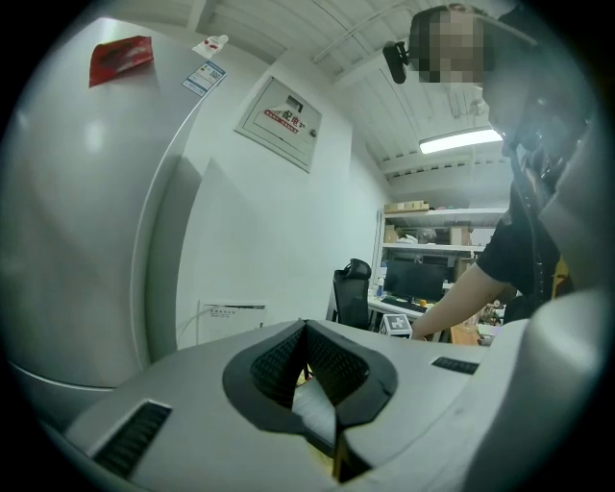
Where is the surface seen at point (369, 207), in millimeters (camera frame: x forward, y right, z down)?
(1752, 803, -514)

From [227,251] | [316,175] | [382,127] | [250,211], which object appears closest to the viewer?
[227,251]

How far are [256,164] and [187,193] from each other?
1.062ft

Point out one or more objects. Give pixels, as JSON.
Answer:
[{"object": "fridge", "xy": [86, 211]}]

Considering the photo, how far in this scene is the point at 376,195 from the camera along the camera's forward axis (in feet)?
6.26

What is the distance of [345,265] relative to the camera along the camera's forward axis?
4.689ft

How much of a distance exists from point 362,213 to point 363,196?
22.6cm

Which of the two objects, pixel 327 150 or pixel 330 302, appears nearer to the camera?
pixel 327 150

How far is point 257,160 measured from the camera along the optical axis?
1.982 feet

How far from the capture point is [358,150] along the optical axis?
159.0 cm

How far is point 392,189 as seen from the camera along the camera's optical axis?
2335 mm

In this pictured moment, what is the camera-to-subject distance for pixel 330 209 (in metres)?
0.94

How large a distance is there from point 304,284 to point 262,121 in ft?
3.02

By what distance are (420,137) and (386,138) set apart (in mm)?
472

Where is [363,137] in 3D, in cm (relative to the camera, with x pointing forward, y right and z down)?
(167.7, 79.2, -153.0)

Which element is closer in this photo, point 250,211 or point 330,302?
point 250,211

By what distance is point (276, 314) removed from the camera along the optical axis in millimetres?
710

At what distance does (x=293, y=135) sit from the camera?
0.71m
